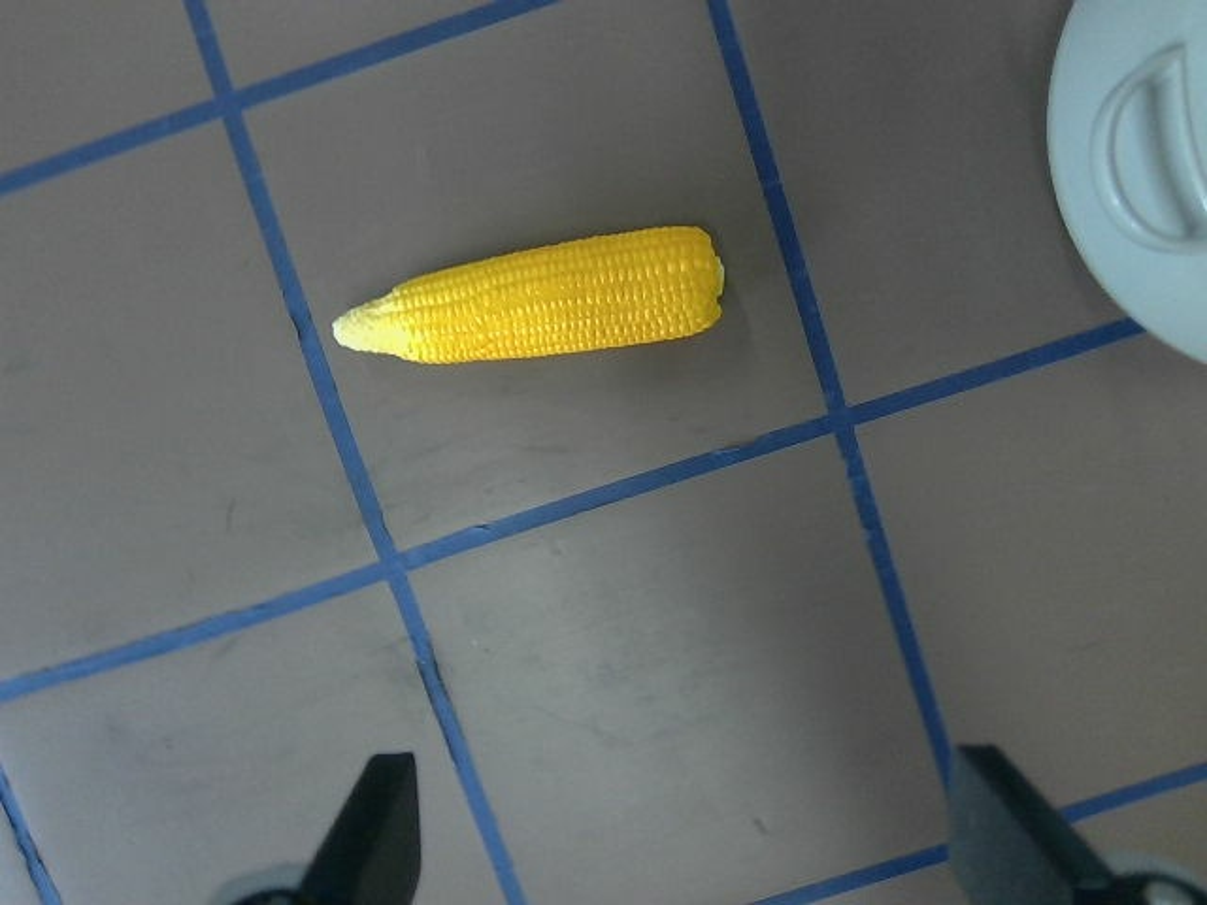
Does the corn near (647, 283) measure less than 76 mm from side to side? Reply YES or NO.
YES
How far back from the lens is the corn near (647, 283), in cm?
38.4 cm
